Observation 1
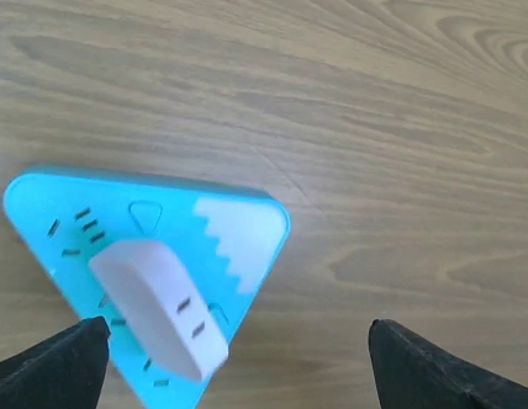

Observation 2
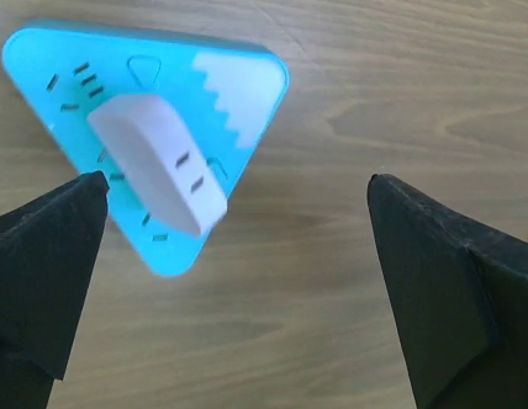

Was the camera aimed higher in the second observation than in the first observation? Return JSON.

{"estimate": "no"}

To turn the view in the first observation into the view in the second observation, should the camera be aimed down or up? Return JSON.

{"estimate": "down"}

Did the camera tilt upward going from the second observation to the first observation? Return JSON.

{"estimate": "yes"}

